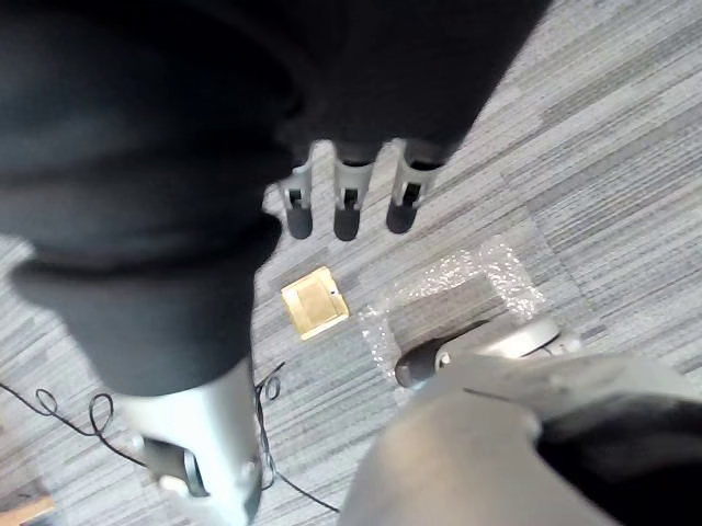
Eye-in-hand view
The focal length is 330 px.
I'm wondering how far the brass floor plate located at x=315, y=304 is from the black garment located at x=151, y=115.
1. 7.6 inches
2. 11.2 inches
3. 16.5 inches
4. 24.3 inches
4. 24.3 inches
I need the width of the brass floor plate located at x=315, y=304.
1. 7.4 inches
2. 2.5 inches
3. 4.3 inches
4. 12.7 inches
3. 4.3 inches
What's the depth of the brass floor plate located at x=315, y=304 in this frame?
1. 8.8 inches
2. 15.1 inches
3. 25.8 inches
3. 25.8 inches
